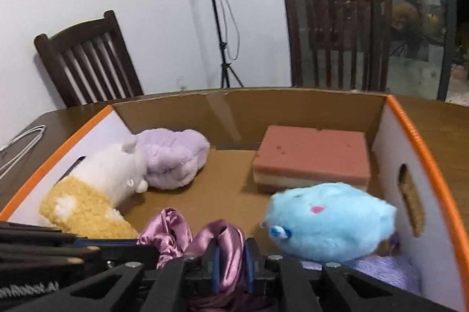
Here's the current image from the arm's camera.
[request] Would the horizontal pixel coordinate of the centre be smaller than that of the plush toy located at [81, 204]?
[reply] No
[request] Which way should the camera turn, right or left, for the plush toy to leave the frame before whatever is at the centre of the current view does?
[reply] Right
